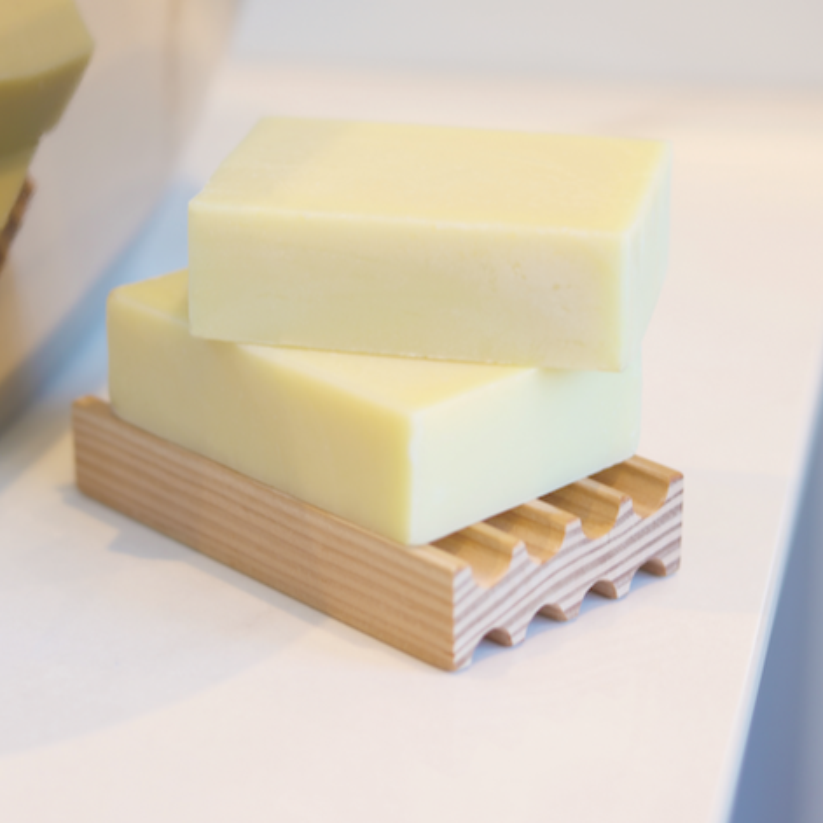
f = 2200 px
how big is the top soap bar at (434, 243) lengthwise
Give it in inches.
About 3.5 inches.
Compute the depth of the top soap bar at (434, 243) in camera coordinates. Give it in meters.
Somewhere near 0.403 meters.
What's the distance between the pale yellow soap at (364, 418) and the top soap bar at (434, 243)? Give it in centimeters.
Roughly 3.5 centimeters.
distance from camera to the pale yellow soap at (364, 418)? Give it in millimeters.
397 millimeters.
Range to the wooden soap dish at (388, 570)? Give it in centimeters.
About 40.4 centimeters from the camera.
